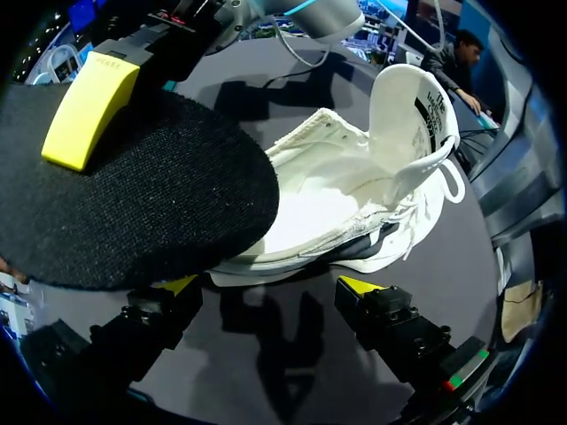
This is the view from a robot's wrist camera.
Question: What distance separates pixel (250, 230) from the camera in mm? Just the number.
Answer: 75

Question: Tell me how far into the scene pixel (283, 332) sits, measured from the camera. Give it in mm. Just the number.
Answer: 155

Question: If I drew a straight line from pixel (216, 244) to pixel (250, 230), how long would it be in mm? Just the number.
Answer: 16

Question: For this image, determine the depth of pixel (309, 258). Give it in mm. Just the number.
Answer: 103

